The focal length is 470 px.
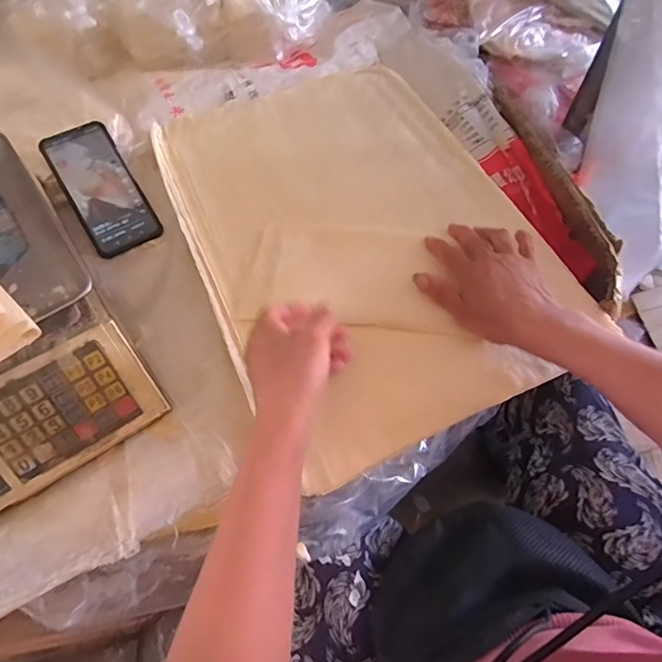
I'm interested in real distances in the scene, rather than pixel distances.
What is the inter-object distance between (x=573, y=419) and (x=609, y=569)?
0.149 meters

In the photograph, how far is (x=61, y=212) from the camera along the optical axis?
1.721 ft

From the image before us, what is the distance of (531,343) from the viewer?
384mm

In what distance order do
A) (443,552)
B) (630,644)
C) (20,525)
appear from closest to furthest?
(630,644), (20,525), (443,552)

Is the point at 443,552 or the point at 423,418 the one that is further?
the point at 443,552

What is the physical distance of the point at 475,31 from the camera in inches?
26.39

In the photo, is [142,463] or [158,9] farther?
[158,9]

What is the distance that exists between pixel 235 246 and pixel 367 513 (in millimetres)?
323

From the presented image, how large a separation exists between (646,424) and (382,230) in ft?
0.972

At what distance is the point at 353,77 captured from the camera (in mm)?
618

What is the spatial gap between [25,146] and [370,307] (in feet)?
1.426

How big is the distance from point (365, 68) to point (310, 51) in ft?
0.344

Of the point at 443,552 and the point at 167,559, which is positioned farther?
the point at 443,552

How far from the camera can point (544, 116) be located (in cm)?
56.9

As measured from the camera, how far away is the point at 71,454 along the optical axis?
15.56 inches

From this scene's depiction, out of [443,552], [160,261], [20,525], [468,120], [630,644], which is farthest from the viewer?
[468,120]

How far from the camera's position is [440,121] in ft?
1.932

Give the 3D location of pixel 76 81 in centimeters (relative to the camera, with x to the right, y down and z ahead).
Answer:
(-31.5, -30.8, 57.6)

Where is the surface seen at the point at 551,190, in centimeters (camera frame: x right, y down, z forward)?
(25.4, -16.2, 53.6)

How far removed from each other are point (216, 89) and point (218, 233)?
251mm

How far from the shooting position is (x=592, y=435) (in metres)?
0.512

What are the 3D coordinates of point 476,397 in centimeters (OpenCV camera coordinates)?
(12.8, 5.8, 41.2)

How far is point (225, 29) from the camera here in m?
0.637
